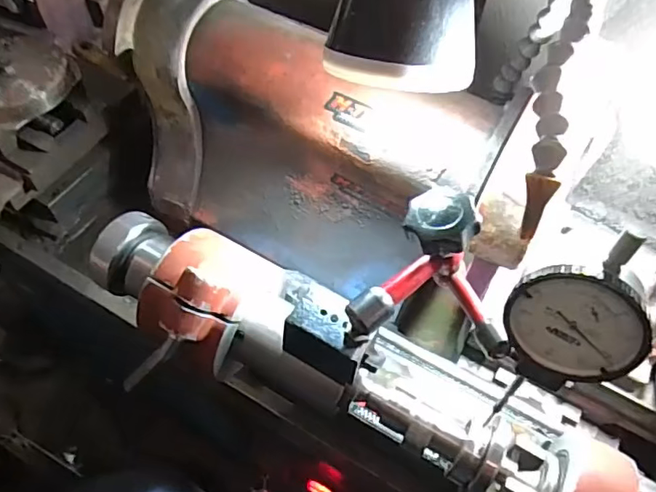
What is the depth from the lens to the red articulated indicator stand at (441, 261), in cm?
27.2
